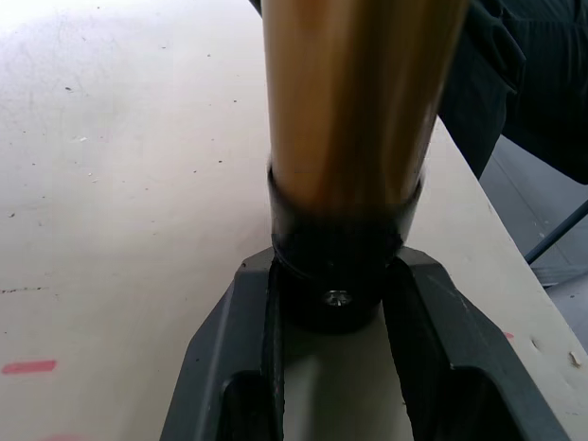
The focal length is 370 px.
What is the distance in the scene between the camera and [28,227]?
0.347 ft

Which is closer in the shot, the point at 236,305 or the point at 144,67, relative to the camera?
the point at 236,305

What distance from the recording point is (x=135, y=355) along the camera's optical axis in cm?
8.4

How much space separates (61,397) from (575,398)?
116 mm

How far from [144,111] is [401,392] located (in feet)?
0.432

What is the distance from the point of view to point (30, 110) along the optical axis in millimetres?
139

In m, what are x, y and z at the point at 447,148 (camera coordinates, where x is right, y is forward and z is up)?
(0.060, 0.143, 0.028)

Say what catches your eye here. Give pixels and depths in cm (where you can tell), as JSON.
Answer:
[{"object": "bronze barrel", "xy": [356, 97]}, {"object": "black end cap", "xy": [336, 267], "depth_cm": 7.2}]

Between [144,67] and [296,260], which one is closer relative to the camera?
[296,260]

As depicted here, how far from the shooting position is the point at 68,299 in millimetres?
92

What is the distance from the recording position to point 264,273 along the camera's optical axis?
7.2 cm

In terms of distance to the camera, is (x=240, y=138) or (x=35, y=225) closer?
(x=35, y=225)

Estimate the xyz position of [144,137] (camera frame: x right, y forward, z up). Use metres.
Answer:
(-0.055, 0.134, 0.030)

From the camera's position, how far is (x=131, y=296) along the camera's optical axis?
9.3 cm

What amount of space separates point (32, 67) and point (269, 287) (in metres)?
0.159

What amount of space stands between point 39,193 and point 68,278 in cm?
3.6

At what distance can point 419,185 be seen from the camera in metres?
0.069

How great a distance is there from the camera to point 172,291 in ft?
0.310
